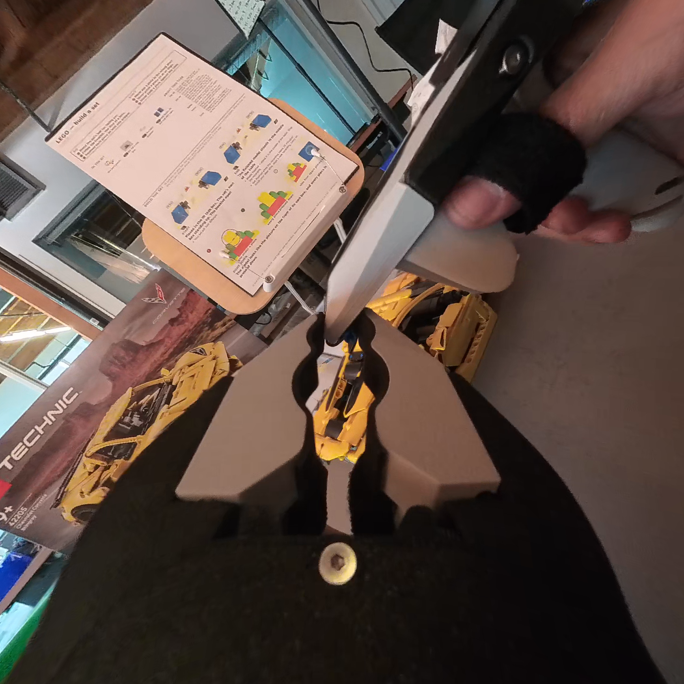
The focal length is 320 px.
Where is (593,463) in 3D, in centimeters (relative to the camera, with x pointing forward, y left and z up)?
(14.9, -11.9, -5.7)

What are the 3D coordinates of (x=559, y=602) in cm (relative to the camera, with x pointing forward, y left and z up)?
(4.5, -3.1, -3.8)

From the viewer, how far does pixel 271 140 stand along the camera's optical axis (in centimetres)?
53.5

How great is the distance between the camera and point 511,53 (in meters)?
0.081

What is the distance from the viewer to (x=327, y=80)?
4.051m

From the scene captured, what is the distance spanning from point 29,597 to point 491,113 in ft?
8.360

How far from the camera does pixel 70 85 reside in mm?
3015

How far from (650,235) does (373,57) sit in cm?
525.5

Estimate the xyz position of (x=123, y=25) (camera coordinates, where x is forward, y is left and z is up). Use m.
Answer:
(3.054, 2.076, 3.005)

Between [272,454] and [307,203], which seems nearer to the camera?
[272,454]

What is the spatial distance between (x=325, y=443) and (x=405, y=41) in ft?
4.822

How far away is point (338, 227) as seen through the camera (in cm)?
58.0

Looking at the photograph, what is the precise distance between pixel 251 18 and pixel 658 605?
9.777ft

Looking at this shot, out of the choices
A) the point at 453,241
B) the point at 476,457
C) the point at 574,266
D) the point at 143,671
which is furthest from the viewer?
the point at 574,266

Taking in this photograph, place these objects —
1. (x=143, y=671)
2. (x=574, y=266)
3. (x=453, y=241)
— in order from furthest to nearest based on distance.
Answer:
(x=574, y=266)
(x=453, y=241)
(x=143, y=671)

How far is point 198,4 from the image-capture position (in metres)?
3.282

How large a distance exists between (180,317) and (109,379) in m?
0.127

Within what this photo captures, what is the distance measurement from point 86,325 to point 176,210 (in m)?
2.166

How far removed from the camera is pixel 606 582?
5.1 centimetres

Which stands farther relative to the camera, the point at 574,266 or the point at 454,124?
the point at 574,266

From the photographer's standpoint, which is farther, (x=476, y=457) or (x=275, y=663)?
(x=476, y=457)

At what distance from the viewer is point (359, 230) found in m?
0.117

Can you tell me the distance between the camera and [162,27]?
319.8cm
